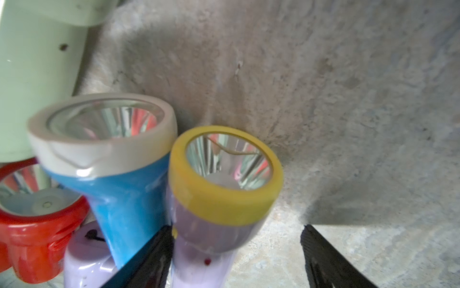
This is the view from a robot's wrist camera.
Operator: Along the gripper's forward direction, how far do the fingertips have left to the red flashlight @ <43, 211>, in mm?
Robot: 9 millimetres
Operator: Please give the horizontal and the vertical move that line up the jaws with the red flashlight @ <43, 211>. (in mm)
Robot: Left by 120 millimetres, then up by 7 millimetres
